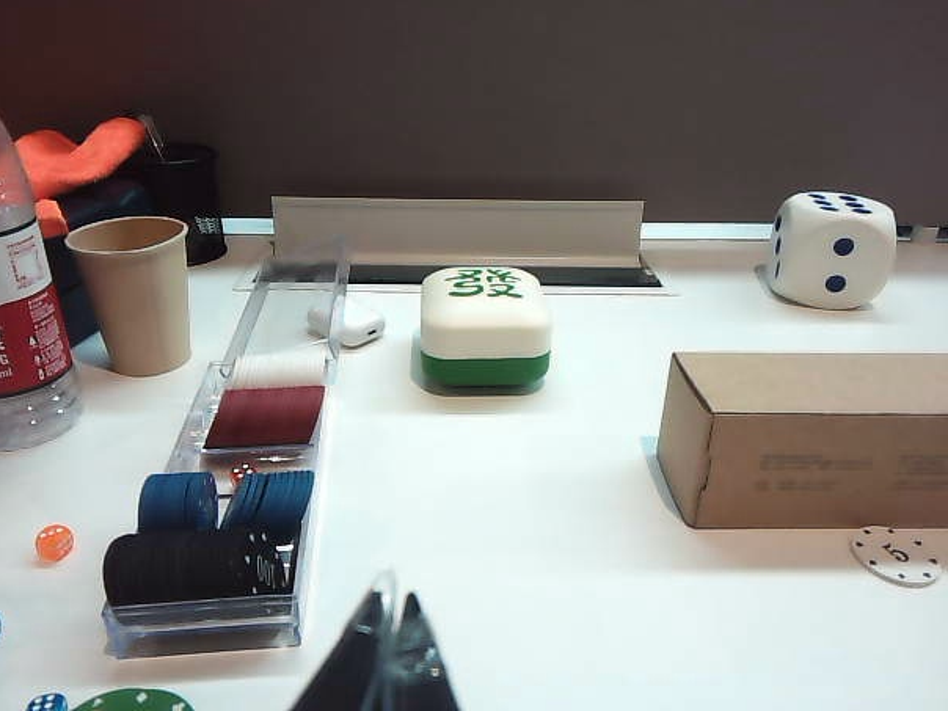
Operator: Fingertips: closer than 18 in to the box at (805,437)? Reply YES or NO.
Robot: YES
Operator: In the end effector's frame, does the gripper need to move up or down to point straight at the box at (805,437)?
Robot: down
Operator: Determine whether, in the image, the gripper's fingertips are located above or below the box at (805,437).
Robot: below
